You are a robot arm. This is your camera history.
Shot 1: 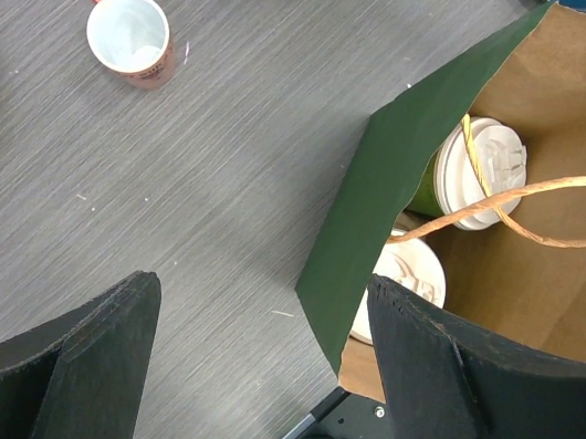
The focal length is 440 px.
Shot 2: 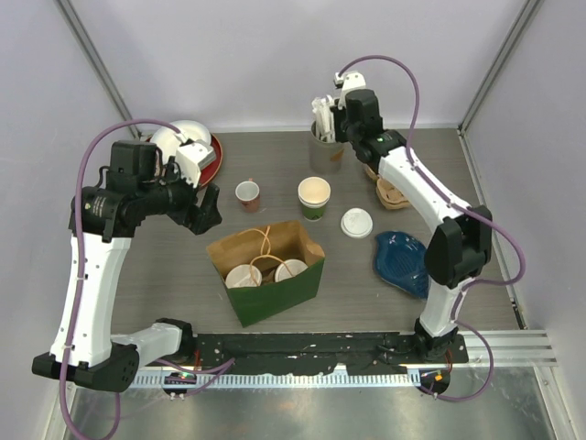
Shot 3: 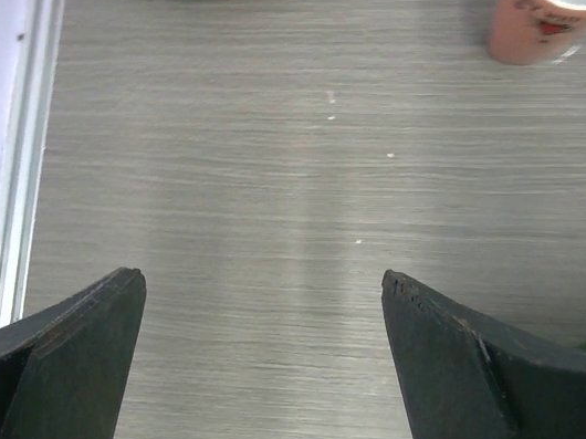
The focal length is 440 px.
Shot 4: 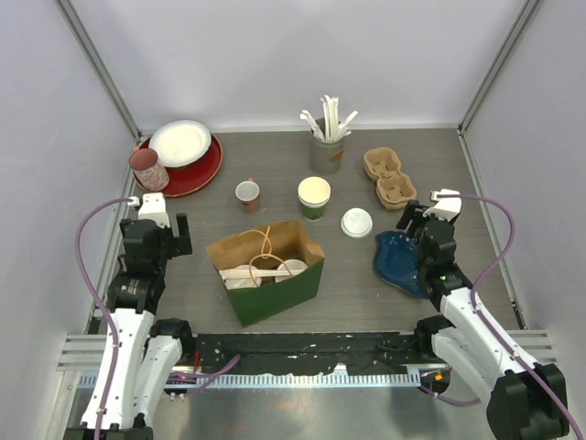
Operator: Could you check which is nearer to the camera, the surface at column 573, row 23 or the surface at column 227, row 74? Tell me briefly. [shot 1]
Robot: Should be the surface at column 573, row 23.
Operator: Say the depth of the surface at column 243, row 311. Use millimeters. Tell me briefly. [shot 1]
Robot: Estimated at 459 mm.
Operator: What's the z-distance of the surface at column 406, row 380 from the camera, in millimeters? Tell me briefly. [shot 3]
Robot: It's 127 mm away.
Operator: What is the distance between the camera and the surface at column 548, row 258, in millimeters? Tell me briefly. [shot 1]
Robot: Close to 298 mm.
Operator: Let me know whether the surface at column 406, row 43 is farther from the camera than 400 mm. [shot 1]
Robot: Yes.
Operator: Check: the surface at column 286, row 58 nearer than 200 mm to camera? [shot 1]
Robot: No.
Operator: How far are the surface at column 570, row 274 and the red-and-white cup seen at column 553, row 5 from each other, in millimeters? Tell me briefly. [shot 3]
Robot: Straight line: 186 mm.
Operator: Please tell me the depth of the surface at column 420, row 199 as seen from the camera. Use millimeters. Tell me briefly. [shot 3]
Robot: Estimated at 339 mm.
